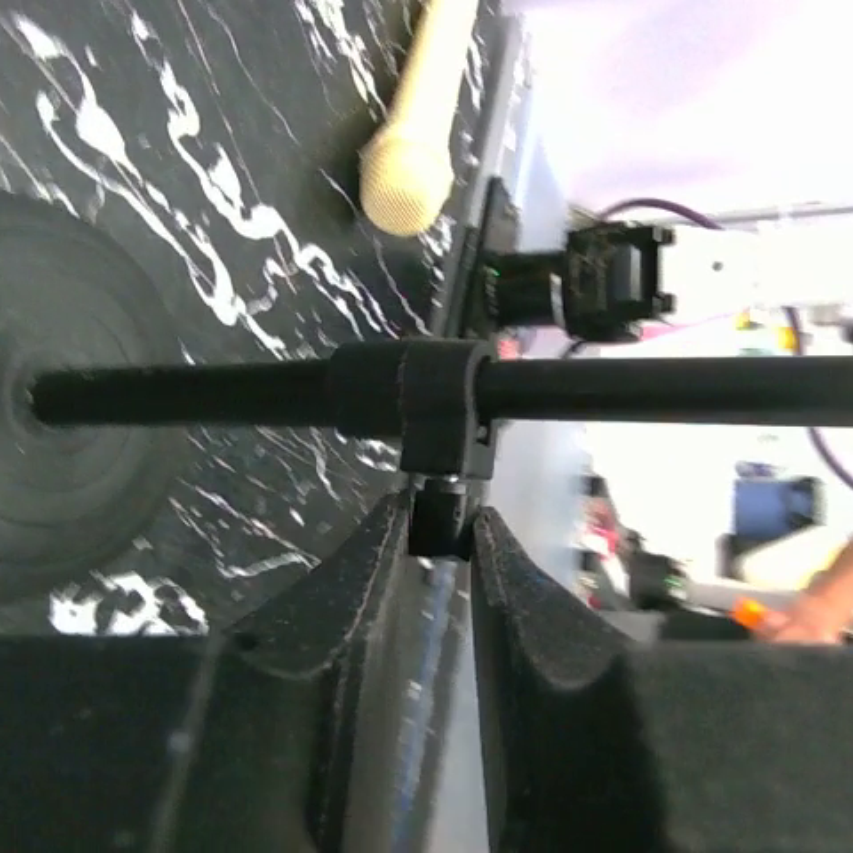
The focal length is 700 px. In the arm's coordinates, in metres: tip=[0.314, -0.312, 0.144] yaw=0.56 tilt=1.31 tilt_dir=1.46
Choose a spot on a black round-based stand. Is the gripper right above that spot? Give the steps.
Black round-based stand: pixel (9, 505)
Where the gripper would land: (20, 488)
Offset right in the picture ≈ -0.003 m
Offset up in the picture ≈ -0.004 m
Picture right, in the arm's axes = (cos(yaw), sin(yaw)) = (cos(0.56), sin(0.56)) = (0.847, 0.531)
Picture up, in the arm's axes = (-sin(yaw), cos(yaw)) = (-0.531, 0.847)
Move = offset right × picture right + offset up × picture up = -0.003 × (0.847, 0.531) + (-0.004) × (-0.531, 0.847) = (0.000, -0.005) m
Goal = tip + move = (0.314, -0.312) + (0.000, -0.005) = (0.314, -0.317) m
Length of the move = √(0.000² + (-0.005)²) = 0.005 m
Lined up (within 0.02 m)? 0.005 < 0.02, so yes
